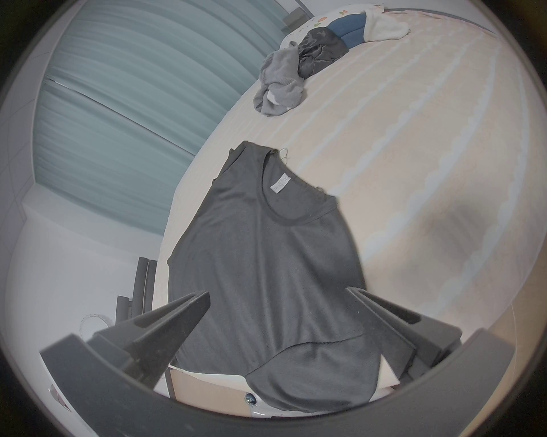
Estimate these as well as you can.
camera-to-surface at (397, 252) distance	105mm
proximity winner the surface at (191, 207) vs the surface at (379, 106)	the surface at (379, 106)
the surface at (371, 215) z-depth	132mm
the surface at (157, 301) or the surface at (295, 203) in front	the surface at (295, 203)
